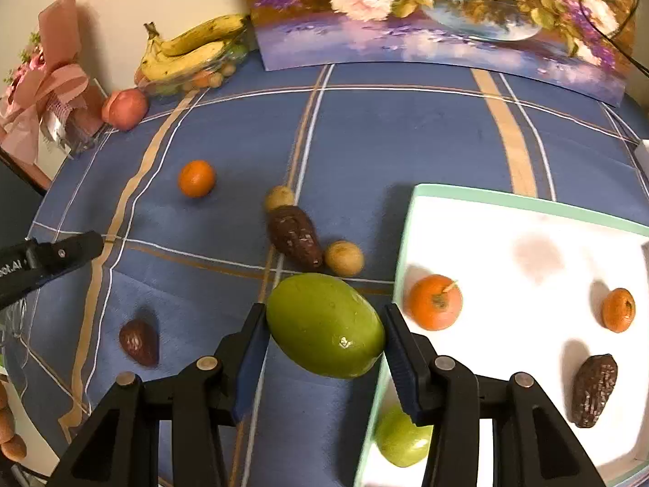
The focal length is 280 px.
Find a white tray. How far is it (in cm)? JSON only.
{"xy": [534, 267], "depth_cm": 16.9}
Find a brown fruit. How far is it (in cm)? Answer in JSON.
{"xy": [137, 338], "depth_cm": 17.7}
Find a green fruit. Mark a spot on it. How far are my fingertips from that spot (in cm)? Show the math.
Where the fingertips would meet: at (324, 315), depth ≈ 12.9 cm
Green fruit: at (322, 323), depth ≈ 9.6 cm
Ahead = object depth - fingertip depth = 9.6 - 12.9 = -3.3 cm
Right of the fingertips ≈ -0.1 cm
Down from the fingertips ≈ -0.6 cm
Total distance = √(ahead² + right² + down²) = √((-3.3)² + (-0.1)² + (-0.6)²) = 3.4 cm
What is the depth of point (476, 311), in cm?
16.7
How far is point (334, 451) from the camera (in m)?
0.146
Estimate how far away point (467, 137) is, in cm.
22.8
